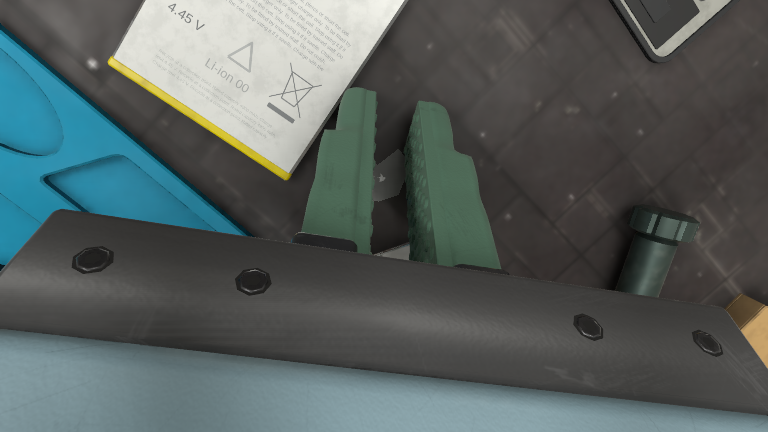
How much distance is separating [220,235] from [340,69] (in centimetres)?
9.4

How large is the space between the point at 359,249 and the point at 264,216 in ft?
0.266

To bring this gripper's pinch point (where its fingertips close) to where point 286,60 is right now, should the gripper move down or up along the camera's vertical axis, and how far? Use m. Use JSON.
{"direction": "up", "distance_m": 0.018}

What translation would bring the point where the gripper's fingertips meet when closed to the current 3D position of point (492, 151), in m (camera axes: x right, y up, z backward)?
(0.037, -0.009, -0.011)

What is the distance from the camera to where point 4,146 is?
0.141 meters

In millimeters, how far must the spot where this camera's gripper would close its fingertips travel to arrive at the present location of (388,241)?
45

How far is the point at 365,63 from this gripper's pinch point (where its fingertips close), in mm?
21

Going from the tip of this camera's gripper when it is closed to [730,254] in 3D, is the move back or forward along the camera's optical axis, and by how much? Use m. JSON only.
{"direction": "forward", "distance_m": 0.031}

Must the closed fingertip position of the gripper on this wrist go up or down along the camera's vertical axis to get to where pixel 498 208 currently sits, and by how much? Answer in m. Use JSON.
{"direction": "down", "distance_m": 0.030}

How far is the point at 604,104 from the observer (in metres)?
0.159

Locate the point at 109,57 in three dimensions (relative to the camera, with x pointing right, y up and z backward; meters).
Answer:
(-0.089, 0.051, -0.140)

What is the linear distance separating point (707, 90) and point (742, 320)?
3.73 inches

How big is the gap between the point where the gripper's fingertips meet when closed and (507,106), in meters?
0.043

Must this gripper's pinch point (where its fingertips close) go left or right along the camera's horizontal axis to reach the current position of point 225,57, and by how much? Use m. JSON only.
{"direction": "left", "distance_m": 0.053}

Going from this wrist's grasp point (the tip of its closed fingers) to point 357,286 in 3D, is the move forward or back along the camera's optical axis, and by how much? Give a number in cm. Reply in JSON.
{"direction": "back", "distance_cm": 8.6}

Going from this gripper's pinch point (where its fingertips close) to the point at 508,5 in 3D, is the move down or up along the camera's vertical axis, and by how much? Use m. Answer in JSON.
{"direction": "up", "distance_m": 0.039}

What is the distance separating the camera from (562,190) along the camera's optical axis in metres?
0.166

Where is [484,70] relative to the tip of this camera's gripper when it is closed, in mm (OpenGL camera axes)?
(33, 18, -3)

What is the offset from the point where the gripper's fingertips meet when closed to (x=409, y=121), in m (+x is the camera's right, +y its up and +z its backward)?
(0.007, 0.001, -0.005)

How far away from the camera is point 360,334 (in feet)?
0.188
